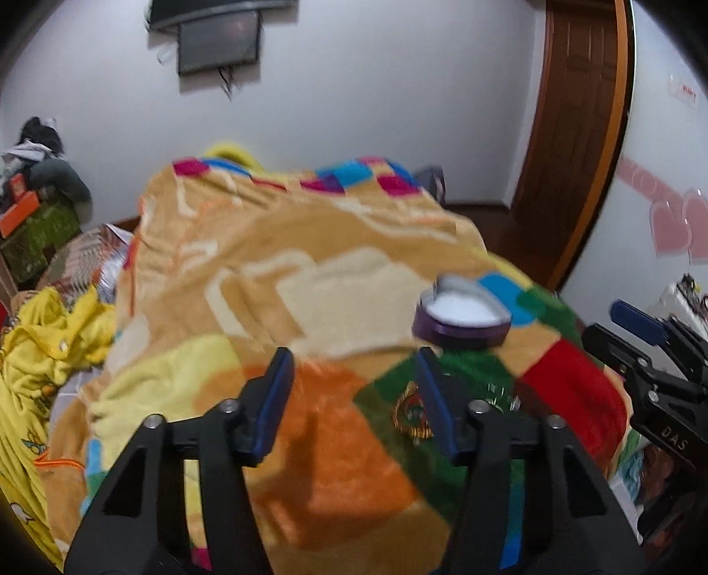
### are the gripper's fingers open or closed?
the two fingers at the bottom are open, with a gap between them.

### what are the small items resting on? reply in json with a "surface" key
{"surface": "a bed covered with a multicoloured patterned blanket"}

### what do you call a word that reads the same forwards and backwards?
a palindrome

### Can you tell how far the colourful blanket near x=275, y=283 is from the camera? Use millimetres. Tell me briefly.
From the viewpoint of this photo, the colourful blanket near x=275, y=283 is 312 millimeters away.

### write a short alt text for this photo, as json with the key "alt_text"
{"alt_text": "a robot gripper's view of a bedroom, with a few small items lying in front of it"}

